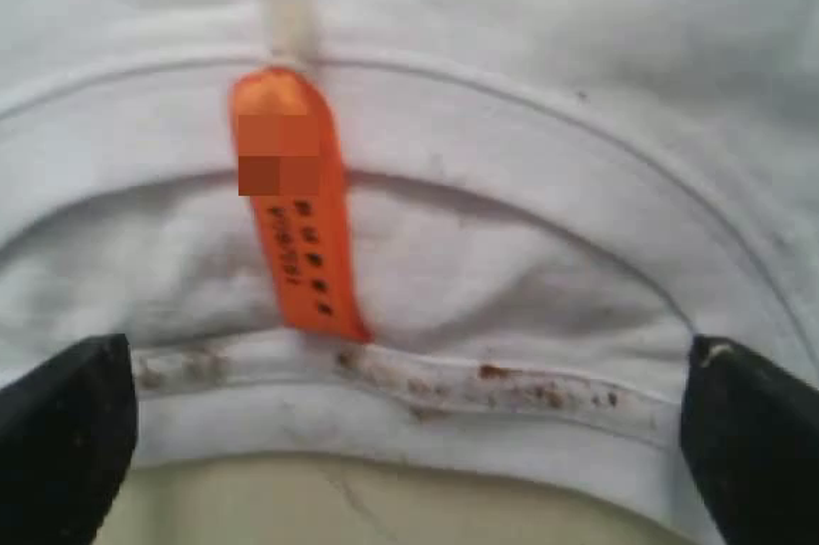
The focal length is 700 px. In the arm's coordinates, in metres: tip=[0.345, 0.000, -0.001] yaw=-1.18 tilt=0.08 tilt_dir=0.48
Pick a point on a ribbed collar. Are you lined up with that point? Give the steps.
Ribbed collar: pixel (422, 388)
Going straight down, the gripper lands at: (415, 354)
Error right in the image ≈ 0.001 m
Error up in the image ≈ -0.008 m
Image right, in the arm's axes = (cos(yaw), sin(yaw)) = (cos(-1.18), sin(-1.18)) = (0.381, -0.925)
Image up, in the arm's axes = (-sin(yaw), cos(yaw)) = (0.925, 0.381)
Move = error right * image right + error up * image up = 0.001 * (0.381, -0.925) + (-0.008) * (0.925, 0.381) = (-0.007, -0.004) m
Goal = tip + move = (0.345, 0.000) + (-0.007, -0.004) = (0.338, -0.004) m
Length of the move = sqrt((-0.007)^2 + (-0.004)^2) = 0.008 m
Lined up (within 0.02 m)? 0.008 < 0.02, so yes
